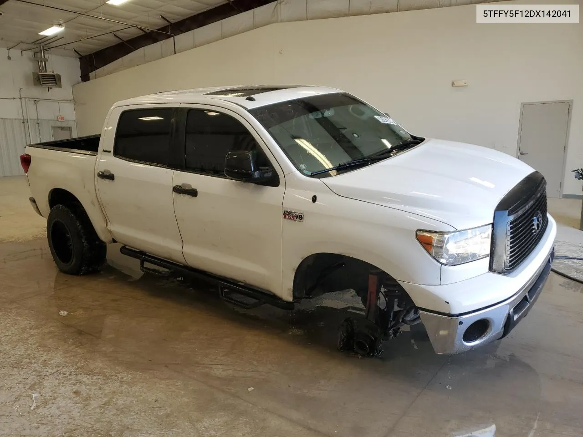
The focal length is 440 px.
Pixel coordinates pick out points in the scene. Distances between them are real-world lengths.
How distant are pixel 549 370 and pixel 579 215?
19.0ft

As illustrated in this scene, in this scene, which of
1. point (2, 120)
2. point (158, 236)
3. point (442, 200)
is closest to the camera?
point (442, 200)

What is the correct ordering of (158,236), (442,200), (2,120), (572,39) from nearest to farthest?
(442,200) → (158,236) → (572,39) → (2,120)

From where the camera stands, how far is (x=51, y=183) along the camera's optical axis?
472cm

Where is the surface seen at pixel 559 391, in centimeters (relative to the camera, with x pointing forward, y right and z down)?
(263, 162, 104)

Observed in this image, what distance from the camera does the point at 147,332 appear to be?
11.6 ft

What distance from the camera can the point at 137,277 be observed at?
4.89 meters

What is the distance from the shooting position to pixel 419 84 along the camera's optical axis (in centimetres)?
982

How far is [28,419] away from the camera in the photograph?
99.3 inches

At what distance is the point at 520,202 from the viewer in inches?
100

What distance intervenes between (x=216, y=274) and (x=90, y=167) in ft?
5.96

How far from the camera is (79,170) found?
436 centimetres

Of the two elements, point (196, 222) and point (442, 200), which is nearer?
point (442, 200)

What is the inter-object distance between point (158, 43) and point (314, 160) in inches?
567

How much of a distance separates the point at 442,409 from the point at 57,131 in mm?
20369

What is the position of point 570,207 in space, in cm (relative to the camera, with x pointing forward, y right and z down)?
(820, 523, -20)

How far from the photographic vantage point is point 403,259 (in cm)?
239

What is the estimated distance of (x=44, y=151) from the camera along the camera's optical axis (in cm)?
481

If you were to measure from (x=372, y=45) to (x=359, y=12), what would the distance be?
1009 millimetres

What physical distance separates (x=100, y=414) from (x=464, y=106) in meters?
9.18

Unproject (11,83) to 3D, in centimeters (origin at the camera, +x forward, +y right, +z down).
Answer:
(1698, -1089, -523)

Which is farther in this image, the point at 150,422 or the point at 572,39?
the point at 572,39

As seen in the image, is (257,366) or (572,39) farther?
(572,39)
